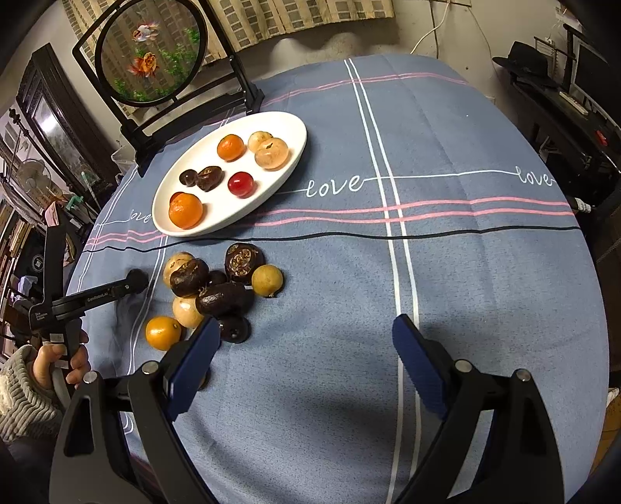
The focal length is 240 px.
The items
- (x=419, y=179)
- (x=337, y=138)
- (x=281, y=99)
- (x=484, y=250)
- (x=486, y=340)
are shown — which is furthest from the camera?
(x=281, y=99)

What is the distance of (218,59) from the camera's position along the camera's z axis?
693mm

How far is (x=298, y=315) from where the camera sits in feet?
0.640

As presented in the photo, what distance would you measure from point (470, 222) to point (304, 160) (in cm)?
21.3

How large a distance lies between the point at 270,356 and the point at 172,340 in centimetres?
10.8

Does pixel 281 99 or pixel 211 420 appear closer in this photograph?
pixel 211 420

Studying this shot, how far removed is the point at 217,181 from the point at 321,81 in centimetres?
31.3

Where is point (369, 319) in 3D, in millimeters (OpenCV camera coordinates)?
(47, 51, 173)

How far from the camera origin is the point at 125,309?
26.6 cm

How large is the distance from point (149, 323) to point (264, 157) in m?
0.236

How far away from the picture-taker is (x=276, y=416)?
153 millimetres

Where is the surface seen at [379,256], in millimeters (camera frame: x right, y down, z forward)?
(59, 3, 194)

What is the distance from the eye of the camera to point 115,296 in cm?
19.2

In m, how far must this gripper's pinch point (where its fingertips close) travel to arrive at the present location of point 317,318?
0.061

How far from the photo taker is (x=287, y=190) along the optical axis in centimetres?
27.9

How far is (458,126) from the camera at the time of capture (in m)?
0.236

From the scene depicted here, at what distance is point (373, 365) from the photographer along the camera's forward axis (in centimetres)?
15.5

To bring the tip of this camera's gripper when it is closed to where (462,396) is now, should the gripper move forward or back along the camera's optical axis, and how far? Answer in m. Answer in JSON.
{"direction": "back", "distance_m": 0.076}

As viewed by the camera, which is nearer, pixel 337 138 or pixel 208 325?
pixel 208 325

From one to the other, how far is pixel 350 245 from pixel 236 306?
0.369ft

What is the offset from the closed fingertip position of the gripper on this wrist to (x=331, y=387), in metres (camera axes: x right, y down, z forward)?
(0.016, 0.063, 0.026)

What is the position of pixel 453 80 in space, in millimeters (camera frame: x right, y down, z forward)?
(283, -336, 305)

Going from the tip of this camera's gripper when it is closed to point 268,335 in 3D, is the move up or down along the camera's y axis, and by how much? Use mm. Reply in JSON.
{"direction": "down", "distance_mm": 33}

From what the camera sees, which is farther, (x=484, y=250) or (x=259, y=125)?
(x=259, y=125)

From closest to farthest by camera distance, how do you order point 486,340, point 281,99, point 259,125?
point 486,340 → point 259,125 → point 281,99

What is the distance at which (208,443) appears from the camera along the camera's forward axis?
14.8 cm

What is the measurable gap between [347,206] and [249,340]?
0.160 m
